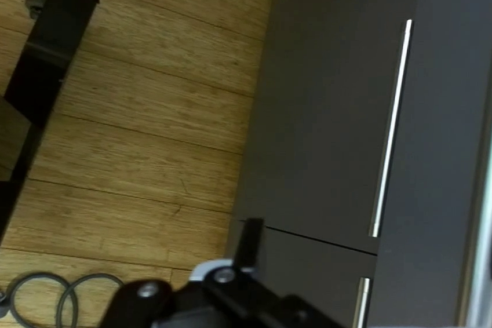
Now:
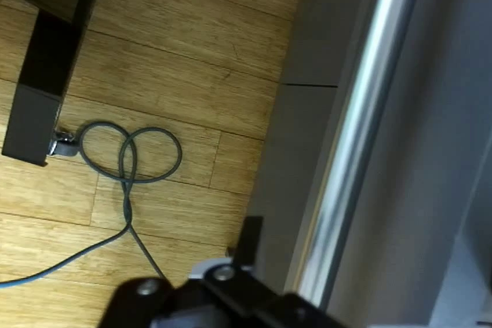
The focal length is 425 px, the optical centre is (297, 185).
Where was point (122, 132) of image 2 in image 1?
[61, 283]
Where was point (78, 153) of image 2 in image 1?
[8, 313]
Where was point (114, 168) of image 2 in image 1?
[50, 324]
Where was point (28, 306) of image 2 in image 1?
out of view
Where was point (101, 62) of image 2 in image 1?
[40, 210]
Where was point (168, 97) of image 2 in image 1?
[114, 239]
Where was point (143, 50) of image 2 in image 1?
[87, 193]
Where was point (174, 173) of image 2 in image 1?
hidden
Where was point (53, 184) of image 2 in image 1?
out of view
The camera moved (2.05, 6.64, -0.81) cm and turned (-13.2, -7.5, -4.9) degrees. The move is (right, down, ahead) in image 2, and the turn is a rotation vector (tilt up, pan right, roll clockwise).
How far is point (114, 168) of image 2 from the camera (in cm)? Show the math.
In image 1: (50, 324)
Lens distortion: small
With the camera's turn undone = (50, 324) rotated by (13.2, 7.5, 4.9) degrees = (122, 199)
Shift in y = 199 - 168 = 31 px
Pixels from centre = 199 - 185 = 14 px
Depth = (focal length * move down - pixels from centre * move ahead) / shift = (425 * 6.64 - 14 * (-0.81)) / 31 = (2822 - (-11.34)) / 31 = 2833.34 / 31 = 91.4 cm
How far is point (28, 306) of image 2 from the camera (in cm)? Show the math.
In image 1: out of view, so can't triangulate
Depth by eye ~ 94.7 cm
